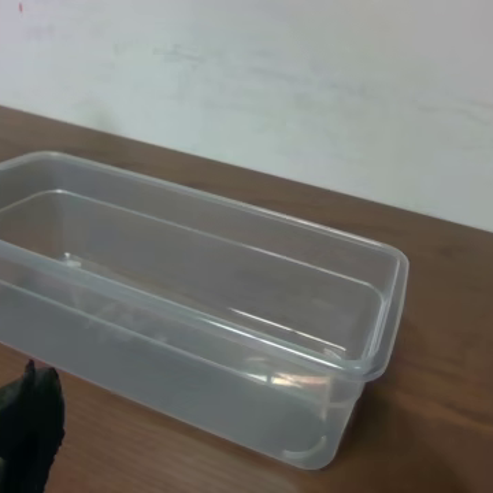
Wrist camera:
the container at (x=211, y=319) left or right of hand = Left.
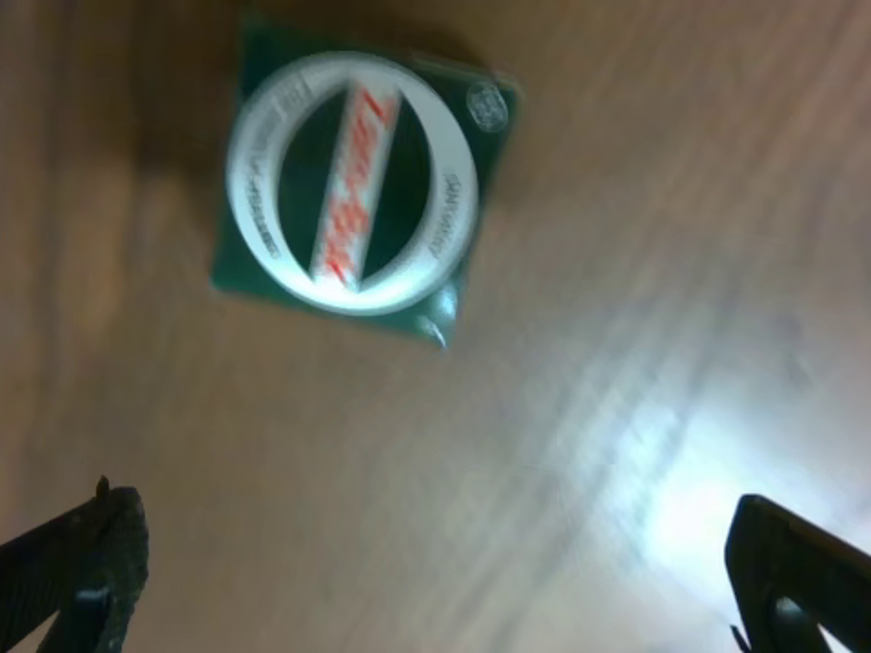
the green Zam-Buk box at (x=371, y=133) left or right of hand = Left.
